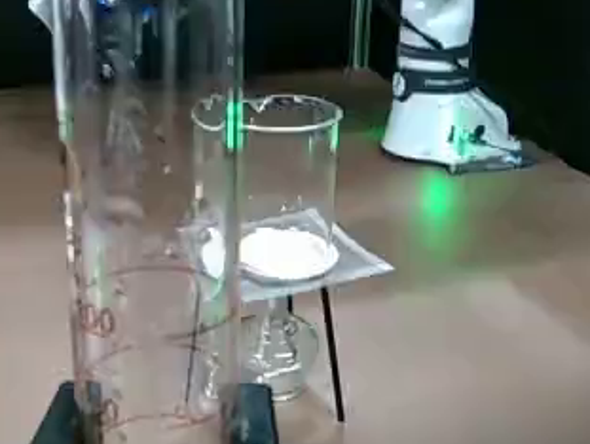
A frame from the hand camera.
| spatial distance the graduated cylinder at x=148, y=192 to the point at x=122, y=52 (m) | 0.023 |
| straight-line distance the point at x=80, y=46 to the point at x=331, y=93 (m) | 1.495 |
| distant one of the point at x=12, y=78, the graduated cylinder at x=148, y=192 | point at x=12, y=78 |
